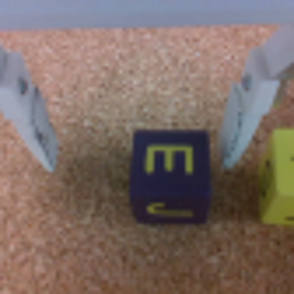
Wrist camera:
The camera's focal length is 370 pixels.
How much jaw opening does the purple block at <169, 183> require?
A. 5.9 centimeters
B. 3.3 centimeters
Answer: B
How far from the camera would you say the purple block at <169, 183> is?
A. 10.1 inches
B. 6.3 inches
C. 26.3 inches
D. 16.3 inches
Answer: B
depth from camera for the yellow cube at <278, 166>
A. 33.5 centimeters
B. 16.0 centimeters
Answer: B
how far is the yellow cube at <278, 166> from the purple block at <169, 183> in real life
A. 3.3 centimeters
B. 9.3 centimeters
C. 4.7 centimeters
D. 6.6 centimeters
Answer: C
